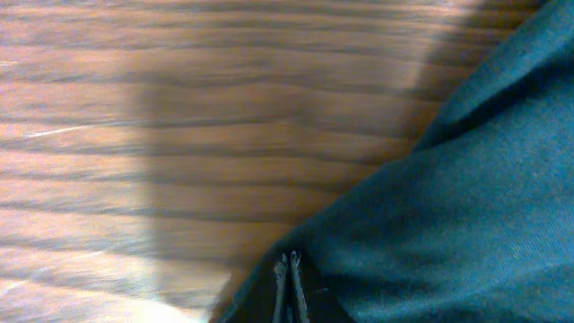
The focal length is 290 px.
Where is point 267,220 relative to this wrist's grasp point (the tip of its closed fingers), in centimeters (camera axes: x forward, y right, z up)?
(0.0, -0.6, 1.5)

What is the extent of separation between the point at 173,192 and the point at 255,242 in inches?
1.23

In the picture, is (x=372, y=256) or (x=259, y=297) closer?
(x=259, y=297)

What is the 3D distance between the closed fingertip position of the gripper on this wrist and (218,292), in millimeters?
26

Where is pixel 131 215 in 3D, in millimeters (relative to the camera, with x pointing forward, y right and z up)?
(94, -51, -17)

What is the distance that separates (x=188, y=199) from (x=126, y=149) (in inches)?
0.98

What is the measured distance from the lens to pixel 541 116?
8.5cm

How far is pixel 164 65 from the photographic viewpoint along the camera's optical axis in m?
0.09

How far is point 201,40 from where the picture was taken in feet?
0.28

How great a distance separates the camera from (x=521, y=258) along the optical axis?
0.303 ft

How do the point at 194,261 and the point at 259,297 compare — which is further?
the point at 194,261

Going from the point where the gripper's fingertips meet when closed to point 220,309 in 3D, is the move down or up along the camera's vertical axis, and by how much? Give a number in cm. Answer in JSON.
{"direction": "down", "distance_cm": 1.7}

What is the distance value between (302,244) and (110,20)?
0.09 m

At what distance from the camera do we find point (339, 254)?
9.4 centimetres

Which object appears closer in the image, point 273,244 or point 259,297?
point 259,297

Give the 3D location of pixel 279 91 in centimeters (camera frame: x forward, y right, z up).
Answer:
(9.0, -0.3, 2.2)

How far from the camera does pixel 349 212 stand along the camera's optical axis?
9.3cm

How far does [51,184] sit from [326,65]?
95mm

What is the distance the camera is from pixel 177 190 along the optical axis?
9.3 centimetres

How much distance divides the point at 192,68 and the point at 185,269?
0.07 metres

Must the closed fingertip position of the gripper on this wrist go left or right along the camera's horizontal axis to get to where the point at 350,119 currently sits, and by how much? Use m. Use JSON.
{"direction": "right", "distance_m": 0.020}

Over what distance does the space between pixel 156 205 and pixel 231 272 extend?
0.110ft

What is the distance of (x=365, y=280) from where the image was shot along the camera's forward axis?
0.10 meters

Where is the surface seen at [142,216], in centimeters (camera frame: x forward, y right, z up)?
(9.4, -4.8, -1.8)

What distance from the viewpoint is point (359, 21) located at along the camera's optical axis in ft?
0.28
